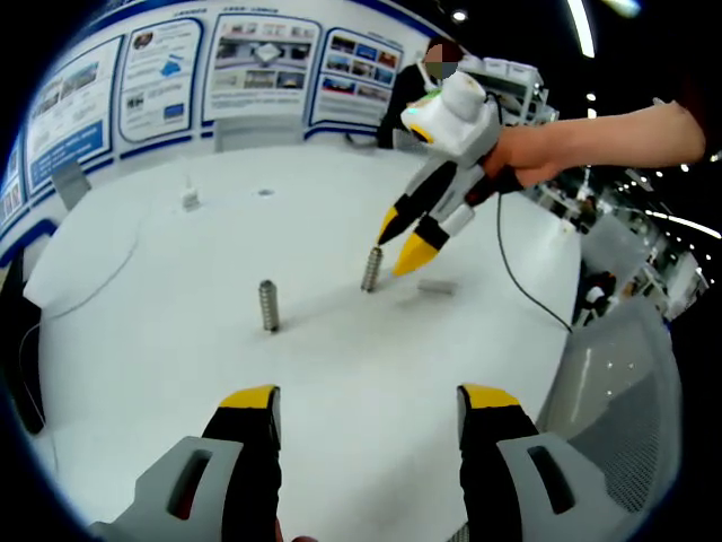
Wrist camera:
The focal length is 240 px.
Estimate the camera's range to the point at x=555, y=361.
24.2 cm
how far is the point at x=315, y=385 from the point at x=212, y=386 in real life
9.1 cm
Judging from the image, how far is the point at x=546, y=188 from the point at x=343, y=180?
529.6 cm
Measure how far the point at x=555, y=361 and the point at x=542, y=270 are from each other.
28.8 cm
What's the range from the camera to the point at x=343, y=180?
61.9 cm
